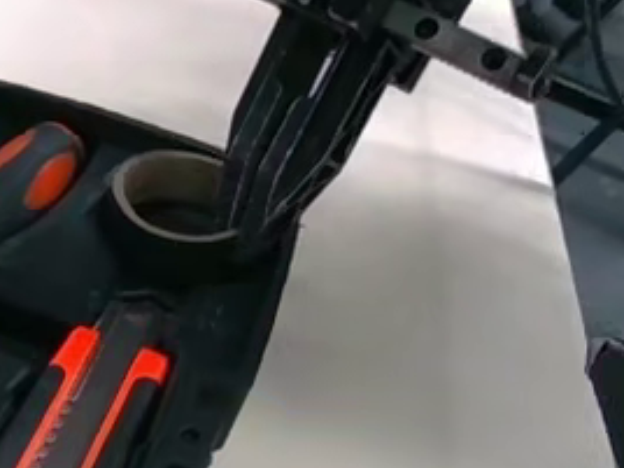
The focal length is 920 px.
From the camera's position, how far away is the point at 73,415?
0.217 meters

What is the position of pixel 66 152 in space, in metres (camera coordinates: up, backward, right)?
(0.026, -0.295, -0.080)

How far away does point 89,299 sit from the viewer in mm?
249

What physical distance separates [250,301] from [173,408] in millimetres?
50

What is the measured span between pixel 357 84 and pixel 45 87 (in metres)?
0.161

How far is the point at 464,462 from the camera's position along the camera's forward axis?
0.258m

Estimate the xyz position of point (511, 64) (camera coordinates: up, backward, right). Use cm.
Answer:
(4.3, -24.9, 5.0)

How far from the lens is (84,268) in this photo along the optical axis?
255mm

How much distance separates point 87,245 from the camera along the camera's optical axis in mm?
262

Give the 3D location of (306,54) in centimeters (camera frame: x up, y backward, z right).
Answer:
(4.9, -26.0, -0.2)

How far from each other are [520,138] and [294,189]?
18.1cm

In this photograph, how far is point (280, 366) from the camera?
27.2 cm

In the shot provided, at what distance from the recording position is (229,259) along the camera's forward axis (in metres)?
0.267

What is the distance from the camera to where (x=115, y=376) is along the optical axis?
23.1 cm

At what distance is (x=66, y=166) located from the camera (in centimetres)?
29.2
